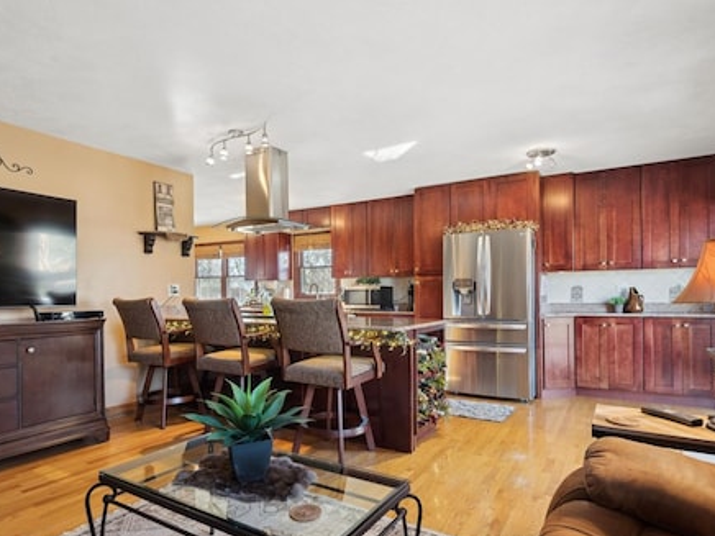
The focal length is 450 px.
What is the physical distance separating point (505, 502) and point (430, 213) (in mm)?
3738

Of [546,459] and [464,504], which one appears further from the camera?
[546,459]

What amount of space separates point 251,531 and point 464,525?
125 cm

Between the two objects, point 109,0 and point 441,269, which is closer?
point 109,0

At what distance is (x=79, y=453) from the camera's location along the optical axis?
3.04 meters

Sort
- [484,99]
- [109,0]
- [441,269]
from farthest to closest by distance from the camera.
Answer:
[441,269] → [484,99] → [109,0]

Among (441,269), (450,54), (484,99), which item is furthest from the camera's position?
(441,269)

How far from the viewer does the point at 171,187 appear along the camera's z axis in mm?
4587

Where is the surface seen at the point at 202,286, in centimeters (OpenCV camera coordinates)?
(-295, 37, 851)

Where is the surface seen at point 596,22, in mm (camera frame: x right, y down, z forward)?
(1136, -1162, 2204)

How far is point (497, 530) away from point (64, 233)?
3693 mm

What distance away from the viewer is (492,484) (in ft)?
8.12

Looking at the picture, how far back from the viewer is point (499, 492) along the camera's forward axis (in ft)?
7.77

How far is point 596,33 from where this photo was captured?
2.30 meters

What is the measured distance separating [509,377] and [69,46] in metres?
4.34

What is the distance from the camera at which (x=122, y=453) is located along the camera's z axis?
303 centimetres

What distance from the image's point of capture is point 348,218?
257 inches

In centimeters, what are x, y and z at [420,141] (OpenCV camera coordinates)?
(54, -106, 387)

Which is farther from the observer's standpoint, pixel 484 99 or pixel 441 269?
pixel 441 269

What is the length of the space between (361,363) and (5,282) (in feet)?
8.66

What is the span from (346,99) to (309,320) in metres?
1.49

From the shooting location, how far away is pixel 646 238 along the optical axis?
4.59 m

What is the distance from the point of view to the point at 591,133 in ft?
12.1
